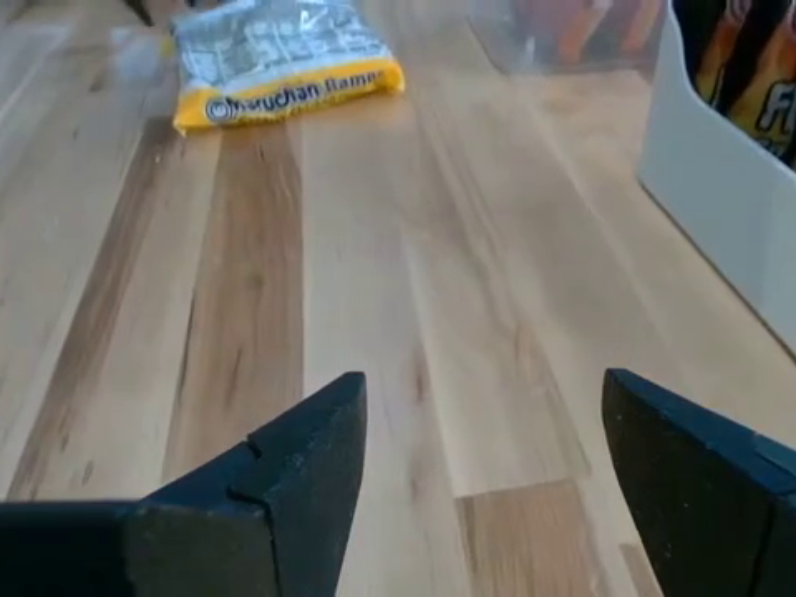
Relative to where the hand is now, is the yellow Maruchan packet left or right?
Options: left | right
left

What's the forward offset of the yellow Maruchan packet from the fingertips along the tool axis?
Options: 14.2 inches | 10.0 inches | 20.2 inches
10.0 inches

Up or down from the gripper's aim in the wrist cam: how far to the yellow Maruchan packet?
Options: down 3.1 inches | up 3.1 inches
up 3.1 inches

